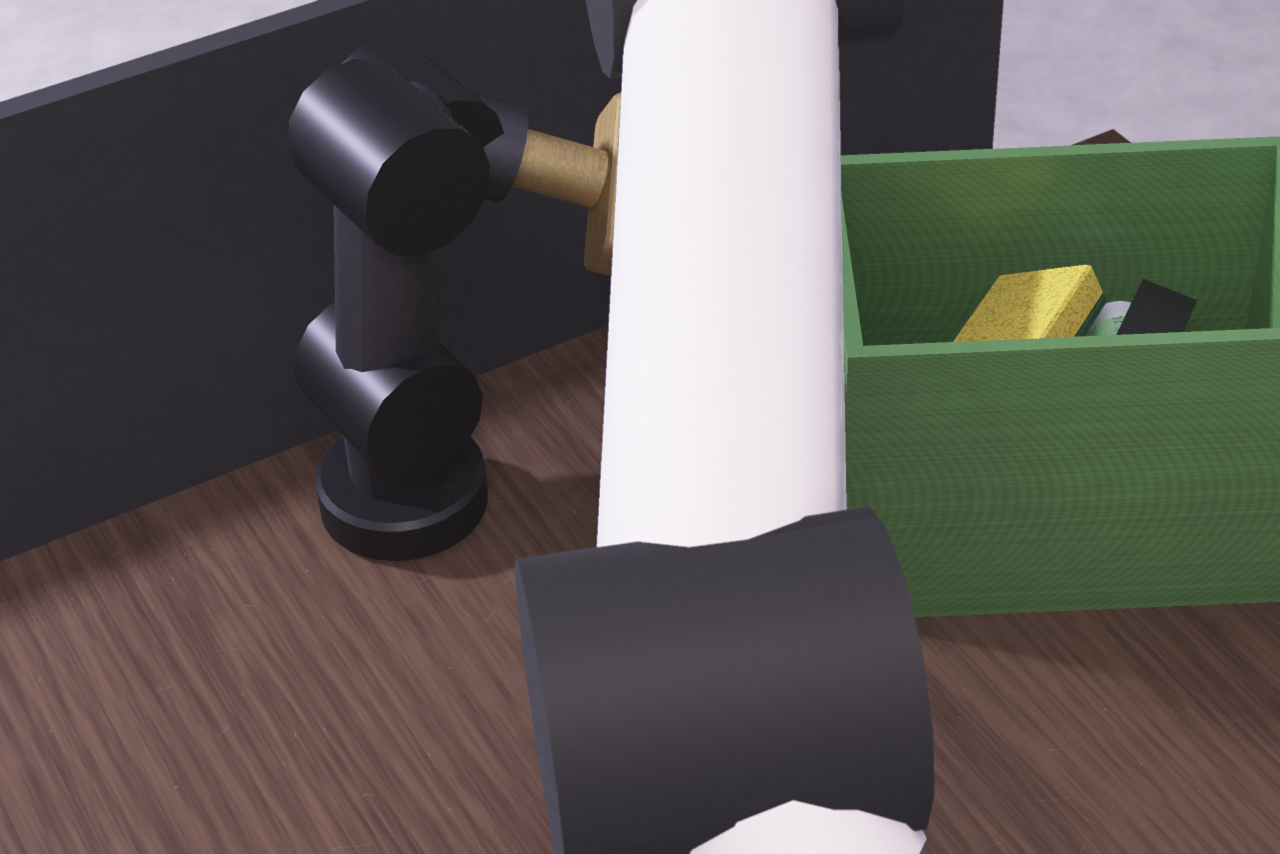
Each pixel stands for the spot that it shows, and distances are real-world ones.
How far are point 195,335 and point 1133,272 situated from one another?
0.690 metres

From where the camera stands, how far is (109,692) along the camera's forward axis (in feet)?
4.938

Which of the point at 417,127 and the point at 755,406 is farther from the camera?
the point at 417,127

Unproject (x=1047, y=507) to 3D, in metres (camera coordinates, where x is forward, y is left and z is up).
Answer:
(1.465, -0.250, -0.049)

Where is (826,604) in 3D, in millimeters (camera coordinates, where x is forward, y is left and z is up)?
(730, -57, -54)

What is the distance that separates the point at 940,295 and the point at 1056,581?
21.4cm

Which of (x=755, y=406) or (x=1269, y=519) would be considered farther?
(x=1269, y=519)

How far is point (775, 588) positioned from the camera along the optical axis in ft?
2.408

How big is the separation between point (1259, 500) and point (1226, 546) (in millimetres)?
42

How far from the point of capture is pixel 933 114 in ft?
6.734

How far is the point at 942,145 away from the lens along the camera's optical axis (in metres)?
2.081

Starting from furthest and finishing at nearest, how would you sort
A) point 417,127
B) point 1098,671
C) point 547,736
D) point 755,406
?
point 1098,671 > point 417,127 > point 755,406 > point 547,736

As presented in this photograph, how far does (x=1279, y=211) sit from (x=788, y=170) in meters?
0.765

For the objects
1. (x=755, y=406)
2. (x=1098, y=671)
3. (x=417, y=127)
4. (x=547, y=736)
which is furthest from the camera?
(x=1098, y=671)

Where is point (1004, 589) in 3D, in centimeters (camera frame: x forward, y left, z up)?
(151.3, -23.1, -10.3)

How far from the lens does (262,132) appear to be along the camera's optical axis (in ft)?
5.611

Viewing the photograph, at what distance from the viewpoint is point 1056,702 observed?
147.0 cm

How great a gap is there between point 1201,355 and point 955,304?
247 millimetres

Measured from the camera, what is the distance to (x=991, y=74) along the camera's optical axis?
206.0cm

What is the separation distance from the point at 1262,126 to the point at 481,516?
168.1 cm

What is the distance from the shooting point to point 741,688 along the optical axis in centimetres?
71.9

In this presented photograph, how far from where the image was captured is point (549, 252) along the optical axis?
1.919 metres
